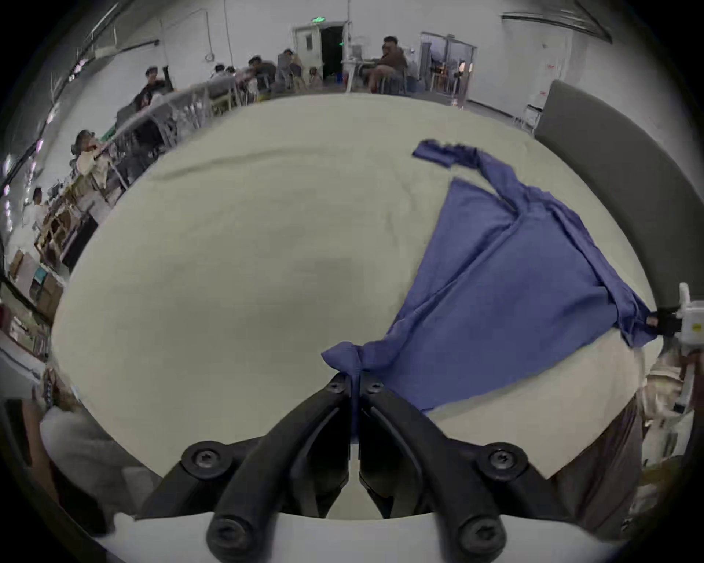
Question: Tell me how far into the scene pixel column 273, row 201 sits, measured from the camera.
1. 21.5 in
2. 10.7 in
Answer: 2

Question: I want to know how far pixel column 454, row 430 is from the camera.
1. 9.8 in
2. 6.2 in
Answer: 2

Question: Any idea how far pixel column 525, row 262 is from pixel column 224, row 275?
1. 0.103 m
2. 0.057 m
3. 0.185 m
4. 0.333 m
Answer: 4

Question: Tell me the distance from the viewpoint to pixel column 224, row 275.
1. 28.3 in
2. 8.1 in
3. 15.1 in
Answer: 2

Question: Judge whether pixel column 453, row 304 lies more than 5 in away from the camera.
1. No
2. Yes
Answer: 2

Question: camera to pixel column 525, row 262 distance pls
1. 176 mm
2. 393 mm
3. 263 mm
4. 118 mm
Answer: 1

